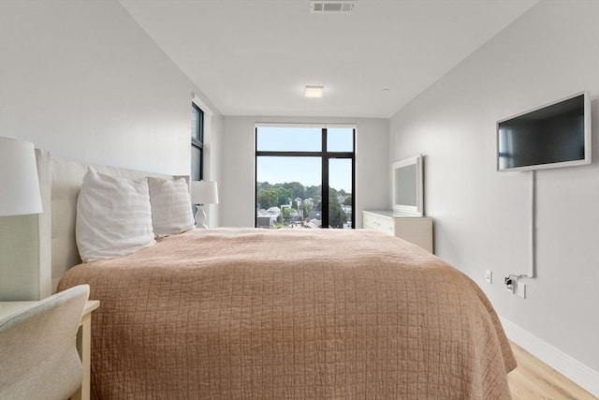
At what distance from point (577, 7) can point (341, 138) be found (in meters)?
3.86

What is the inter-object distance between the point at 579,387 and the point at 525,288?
65 cm

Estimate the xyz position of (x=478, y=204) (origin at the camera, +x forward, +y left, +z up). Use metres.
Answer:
(2.91, -1.59, -0.04)

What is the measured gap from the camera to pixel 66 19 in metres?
1.74

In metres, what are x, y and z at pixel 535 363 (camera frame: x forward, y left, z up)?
(2.13, -1.54, -1.06)

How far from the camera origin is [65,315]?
0.77 m

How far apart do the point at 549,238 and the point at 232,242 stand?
204cm

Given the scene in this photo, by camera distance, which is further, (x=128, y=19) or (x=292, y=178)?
(x=292, y=178)

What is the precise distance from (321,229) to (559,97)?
5.91 ft

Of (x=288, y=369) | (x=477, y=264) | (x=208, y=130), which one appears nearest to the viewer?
(x=288, y=369)

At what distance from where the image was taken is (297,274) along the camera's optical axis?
4.32 feet

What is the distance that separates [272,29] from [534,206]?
231 cm

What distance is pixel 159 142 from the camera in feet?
9.53

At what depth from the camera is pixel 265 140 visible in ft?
18.4

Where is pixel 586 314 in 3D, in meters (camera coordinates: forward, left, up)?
(1.87, -1.64, -0.65)

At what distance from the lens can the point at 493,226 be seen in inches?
106

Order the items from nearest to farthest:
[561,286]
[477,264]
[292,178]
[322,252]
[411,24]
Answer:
[322,252], [561,286], [411,24], [477,264], [292,178]

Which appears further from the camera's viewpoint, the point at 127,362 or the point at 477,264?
the point at 477,264

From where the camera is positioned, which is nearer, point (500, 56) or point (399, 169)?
point (500, 56)

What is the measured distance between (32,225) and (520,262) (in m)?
2.90

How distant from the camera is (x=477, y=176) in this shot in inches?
115

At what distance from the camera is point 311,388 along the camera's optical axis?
120cm

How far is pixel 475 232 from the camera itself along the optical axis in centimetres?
296
